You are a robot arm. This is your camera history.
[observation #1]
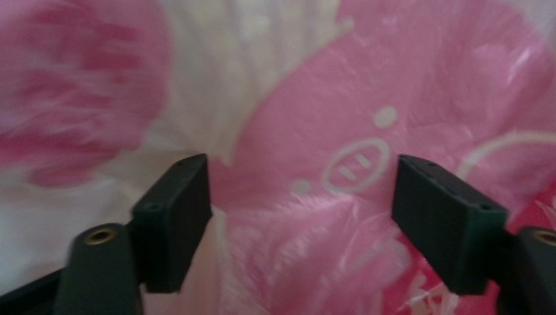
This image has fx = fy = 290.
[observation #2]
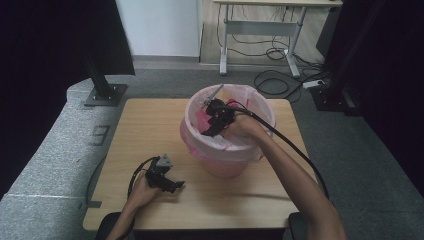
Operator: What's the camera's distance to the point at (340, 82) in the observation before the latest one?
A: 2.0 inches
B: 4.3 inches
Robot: B: 4.3 inches
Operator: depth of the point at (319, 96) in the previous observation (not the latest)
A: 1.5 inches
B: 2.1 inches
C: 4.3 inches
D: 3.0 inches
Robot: C: 4.3 inches
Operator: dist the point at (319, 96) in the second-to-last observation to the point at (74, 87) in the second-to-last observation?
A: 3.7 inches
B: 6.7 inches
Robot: A: 3.7 inches
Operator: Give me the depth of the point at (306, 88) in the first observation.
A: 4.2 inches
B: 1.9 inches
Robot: A: 4.2 inches
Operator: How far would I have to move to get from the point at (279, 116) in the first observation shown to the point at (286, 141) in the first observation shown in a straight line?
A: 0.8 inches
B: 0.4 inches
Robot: B: 0.4 inches
